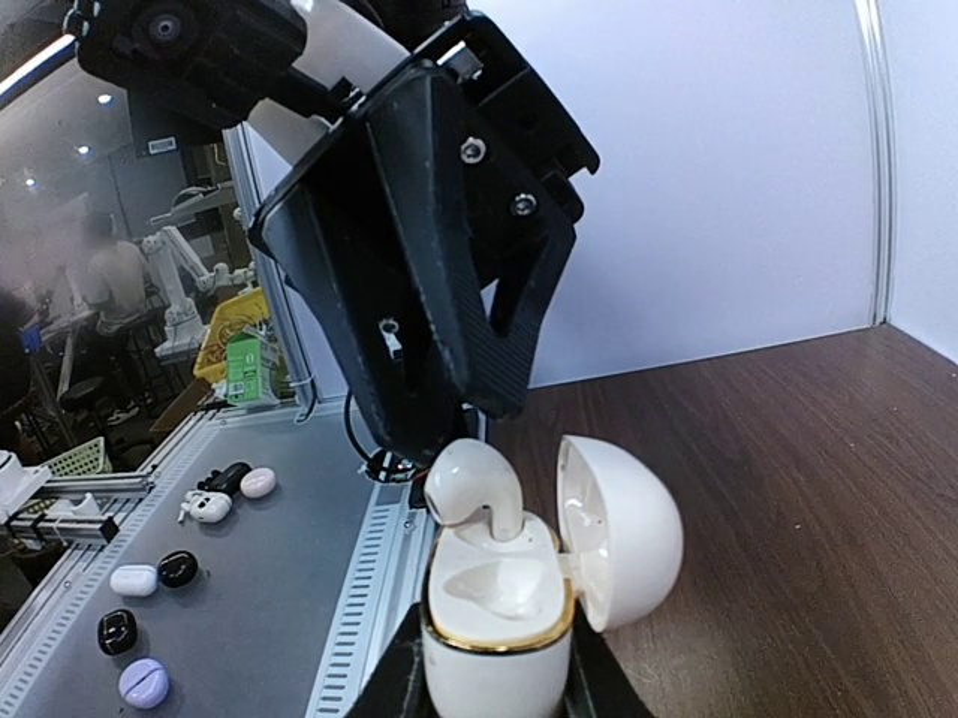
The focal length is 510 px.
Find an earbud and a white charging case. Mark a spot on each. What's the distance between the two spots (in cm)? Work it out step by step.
Earbud: at (470, 477), depth ≈ 8.6 cm
White charging case: at (500, 597), depth ≈ 7.2 cm
Offset in the image plane ≈ 1.7 cm
Depth offset = 8.6 - 7.2 = 1.4 cm
Distance = √(offset in the image plane² + depth offset²) = √(1.7² + 1.4²) = 2.2 cm
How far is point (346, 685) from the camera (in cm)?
32.0
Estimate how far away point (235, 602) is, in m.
0.41
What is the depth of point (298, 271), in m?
0.12
